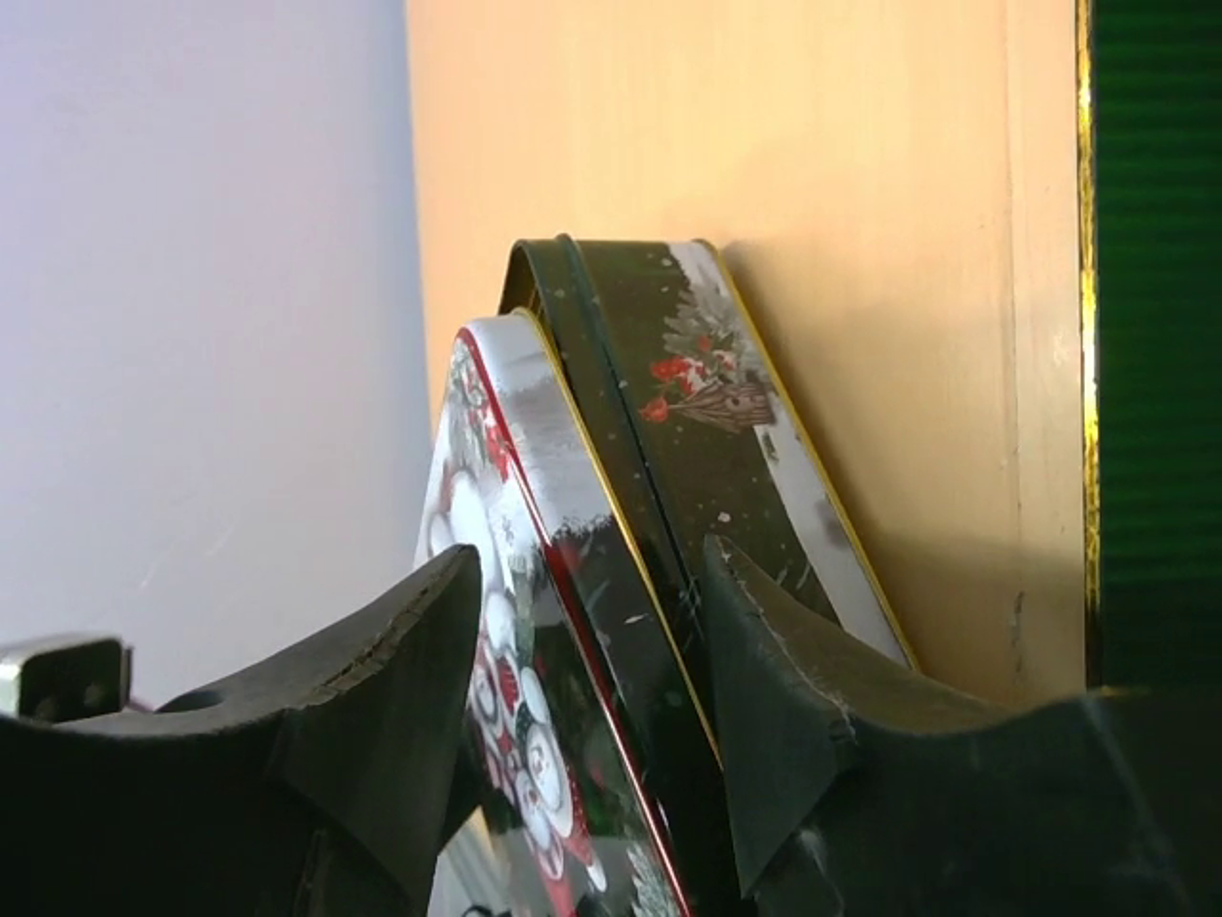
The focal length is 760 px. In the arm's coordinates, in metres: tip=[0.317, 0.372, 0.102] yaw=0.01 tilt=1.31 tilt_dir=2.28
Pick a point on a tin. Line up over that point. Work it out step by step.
Tin: at (592, 744)
Spot straight below the gripper: (588, 561)
Error right in the image: about 0.011 m
Error up in the image: about -0.032 m
Image right, in the arm's axes = (cos(yaw), sin(yaw)) = (cos(0.01), sin(0.01)) = (1.000, 0.010)
Image up, in the arm's axes = (-sin(yaw), cos(yaw)) = (-0.010, 1.000)
Move = error right * image right + error up * image up = 0.011 * (1.000, 0.010) + (-0.032) * (-0.010, 1.000) = (0.011, -0.032) m
New position = tip + move = (0.317, 0.372) + (0.011, -0.032) = (0.328, 0.340) m
Distance to move = sqrt(0.011^2 + (-0.032)^2) = 0.034 m
Lined up before moving (within 0.02 m)? 0.034 >= 0.02, so no
